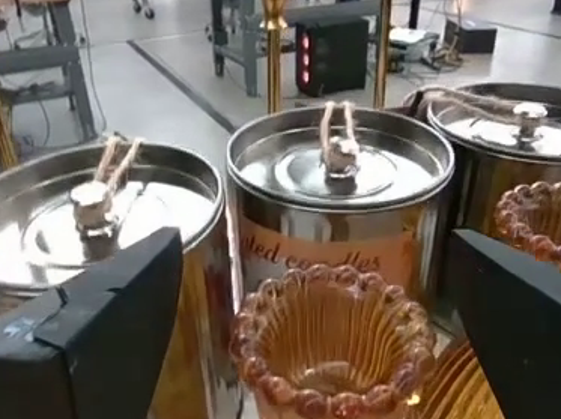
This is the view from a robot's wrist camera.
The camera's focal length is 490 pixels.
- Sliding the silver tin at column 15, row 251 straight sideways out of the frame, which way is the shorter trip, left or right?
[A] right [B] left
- [B]
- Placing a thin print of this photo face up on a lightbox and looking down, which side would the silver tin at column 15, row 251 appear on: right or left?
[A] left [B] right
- [A]
